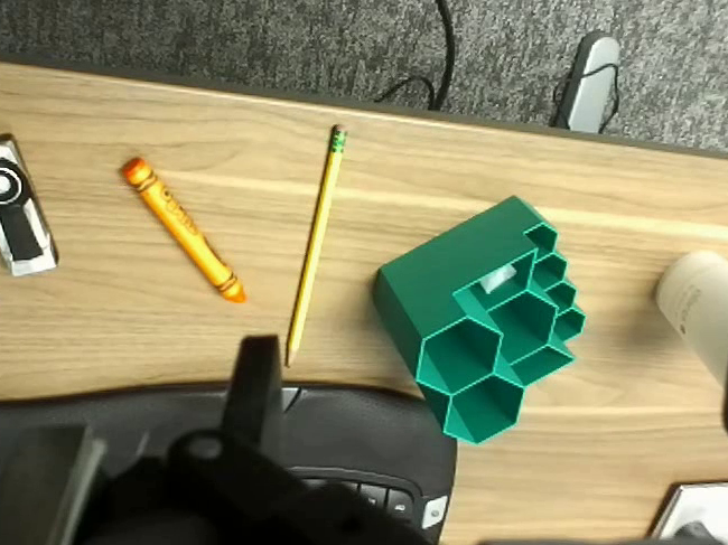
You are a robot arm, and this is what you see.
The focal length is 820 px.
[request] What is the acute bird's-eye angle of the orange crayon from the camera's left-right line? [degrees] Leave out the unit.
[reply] 61
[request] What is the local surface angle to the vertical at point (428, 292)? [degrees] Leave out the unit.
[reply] 2
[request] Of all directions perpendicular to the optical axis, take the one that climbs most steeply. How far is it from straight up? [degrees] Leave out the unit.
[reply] 57
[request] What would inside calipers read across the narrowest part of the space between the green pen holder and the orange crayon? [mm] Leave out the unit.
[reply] 83
